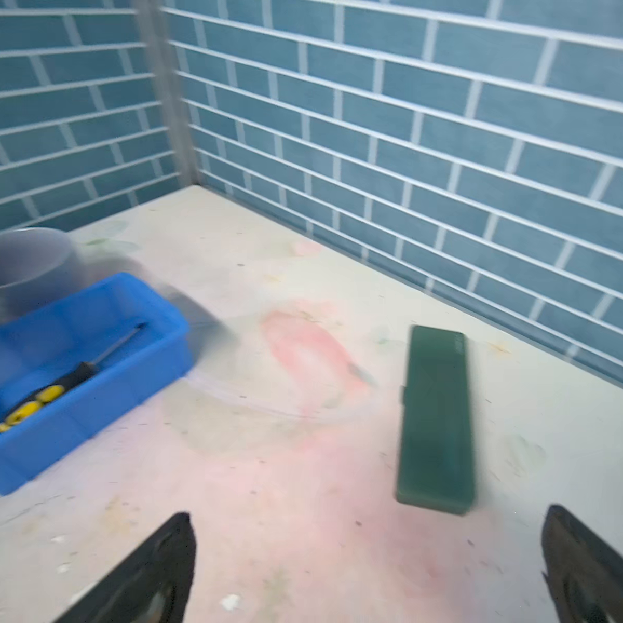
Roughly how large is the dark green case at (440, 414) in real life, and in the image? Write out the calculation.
True span ≈ 20.0 cm
Edge pixels: (434, 509), (447, 331)
Span in pixels = sqrt((447 - 434)^2 + (509 - 331)^2) = 178 px
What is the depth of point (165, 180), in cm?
70.4
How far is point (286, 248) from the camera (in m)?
0.605
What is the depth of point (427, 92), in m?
0.415
